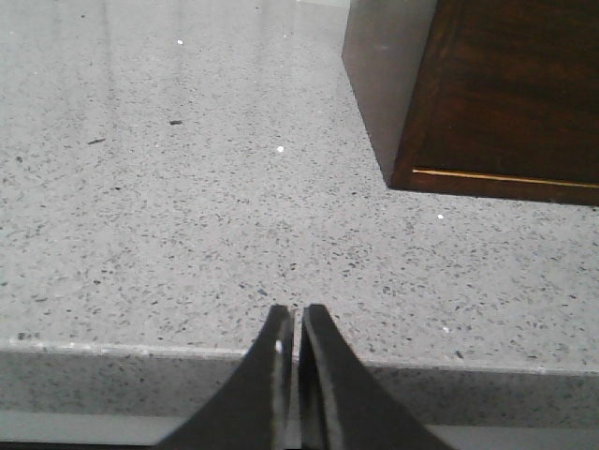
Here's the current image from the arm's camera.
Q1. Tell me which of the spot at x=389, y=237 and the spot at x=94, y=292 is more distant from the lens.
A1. The spot at x=389, y=237.

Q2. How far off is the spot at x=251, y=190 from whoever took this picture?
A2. 9.9 inches.

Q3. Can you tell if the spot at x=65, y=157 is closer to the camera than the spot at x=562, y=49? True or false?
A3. False.

